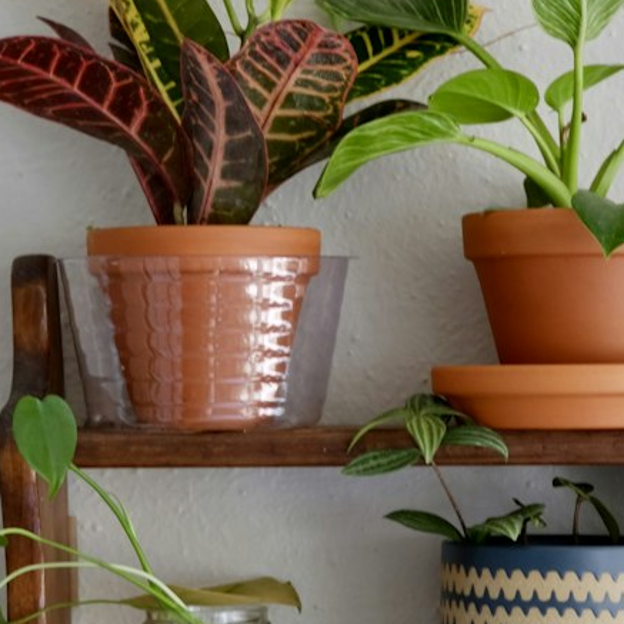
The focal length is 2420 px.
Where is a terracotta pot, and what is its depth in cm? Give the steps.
Pixel: (204, 317)
Endpoints: (182, 226), (230, 429)
Apparent size = √((230 − 182)² + (429 − 226)²) = 209 px
Physical size ≈ 10.1 cm
Depth = focal length × physical size ÷ apparent size = 2420 × 10.1 ÷ 209 = 116.9 cm
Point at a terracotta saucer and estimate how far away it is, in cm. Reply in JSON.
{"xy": [574, 394], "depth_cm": 114.5}
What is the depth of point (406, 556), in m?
1.259
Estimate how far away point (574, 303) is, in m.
1.164
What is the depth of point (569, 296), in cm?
116.3
